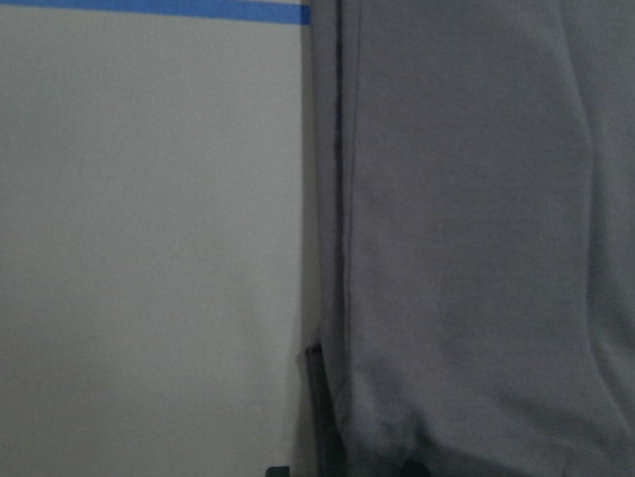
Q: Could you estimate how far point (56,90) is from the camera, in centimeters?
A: 17.8 centimeters
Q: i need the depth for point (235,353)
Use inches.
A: 6.9 inches
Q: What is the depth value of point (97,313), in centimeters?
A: 16.9 centimeters
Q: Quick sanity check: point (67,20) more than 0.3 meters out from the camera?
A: no
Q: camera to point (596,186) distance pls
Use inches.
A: 8.2 inches
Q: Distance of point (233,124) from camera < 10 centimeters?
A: no
